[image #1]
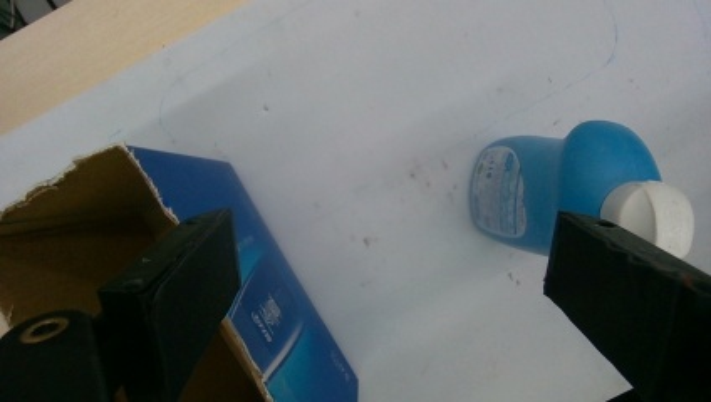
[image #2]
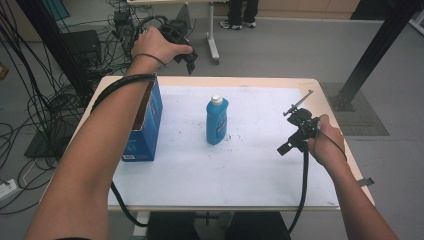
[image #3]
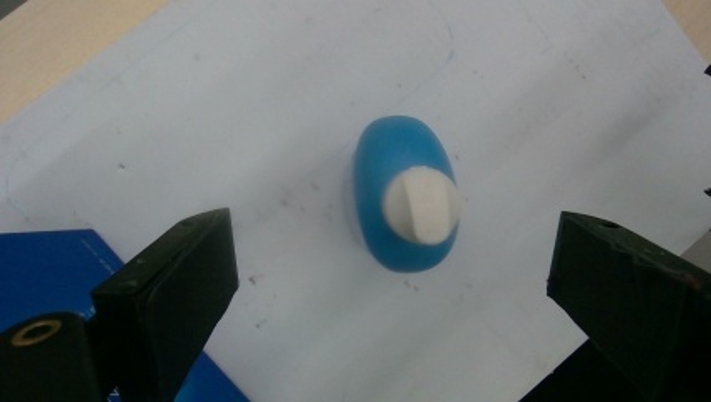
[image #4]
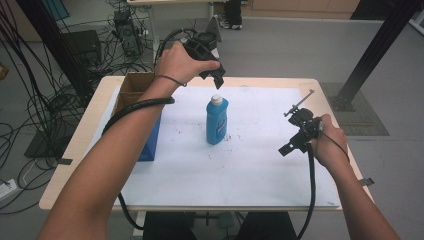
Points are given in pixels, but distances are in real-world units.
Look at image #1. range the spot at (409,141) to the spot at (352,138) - 5.4 cm
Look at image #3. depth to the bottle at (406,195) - 15.1 cm
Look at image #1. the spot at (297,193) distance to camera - 34.6 cm
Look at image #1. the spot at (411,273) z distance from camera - 35.3 cm
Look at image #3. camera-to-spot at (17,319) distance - 19.8 cm
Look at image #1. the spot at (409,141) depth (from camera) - 34.2 cm
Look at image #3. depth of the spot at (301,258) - 34.0 cm
